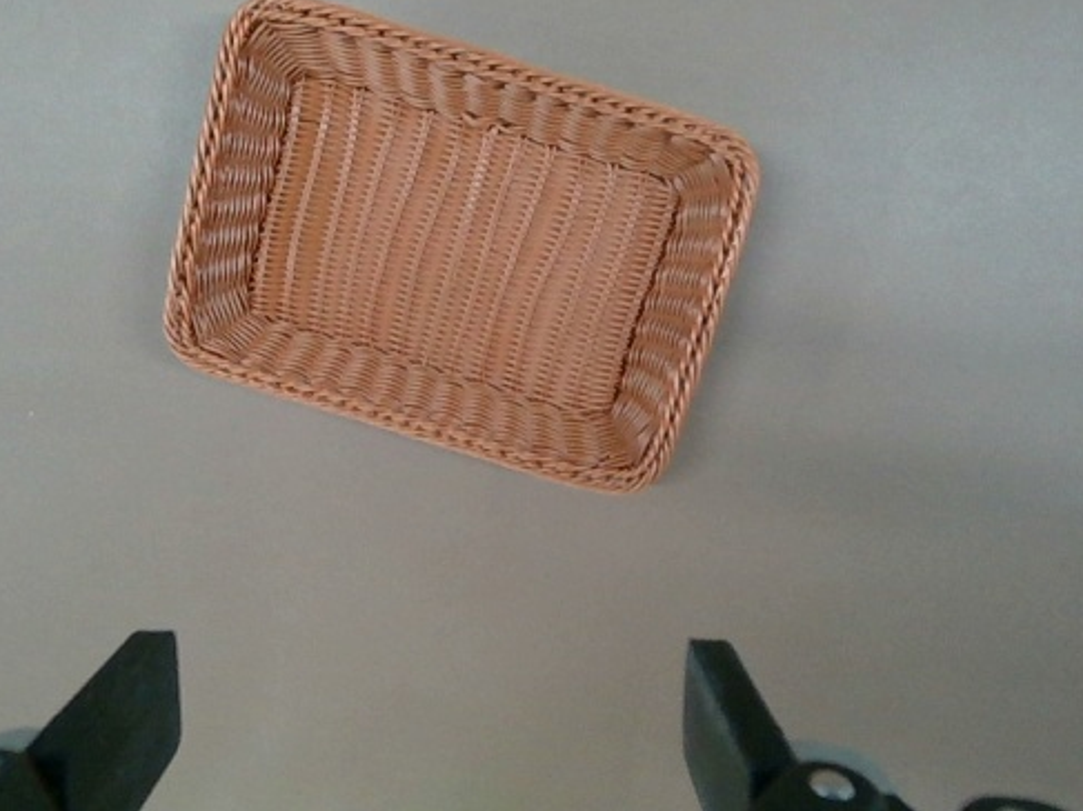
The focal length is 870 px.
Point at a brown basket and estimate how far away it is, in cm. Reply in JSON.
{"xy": [468, 249], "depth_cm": 60.8}
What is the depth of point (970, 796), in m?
0.673
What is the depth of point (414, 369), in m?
0.618
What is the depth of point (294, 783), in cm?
69.2
